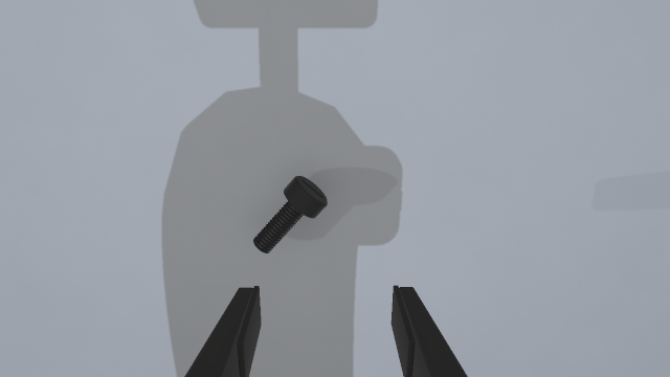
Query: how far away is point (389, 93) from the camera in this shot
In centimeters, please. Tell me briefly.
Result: Approximately 18.1 cm.
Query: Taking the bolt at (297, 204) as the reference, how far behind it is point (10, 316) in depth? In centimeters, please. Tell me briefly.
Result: Depth difference is 4.1 cm.
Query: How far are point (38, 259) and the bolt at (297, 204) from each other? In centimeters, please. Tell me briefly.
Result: ~13.7 cm
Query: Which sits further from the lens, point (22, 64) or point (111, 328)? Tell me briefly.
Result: Point (111, 328) lies farther out.
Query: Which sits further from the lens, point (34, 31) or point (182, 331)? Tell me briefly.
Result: I think point (182, 331).
